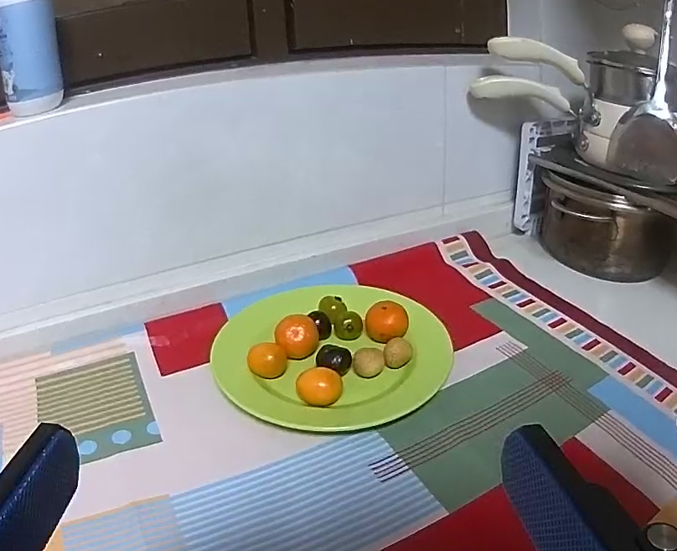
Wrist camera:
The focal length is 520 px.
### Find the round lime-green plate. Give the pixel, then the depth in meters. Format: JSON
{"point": [404, 392], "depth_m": 0.413}

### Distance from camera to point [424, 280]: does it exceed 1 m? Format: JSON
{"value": false}

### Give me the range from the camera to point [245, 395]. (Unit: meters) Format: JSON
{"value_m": 0.409}

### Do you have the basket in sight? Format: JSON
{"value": false}

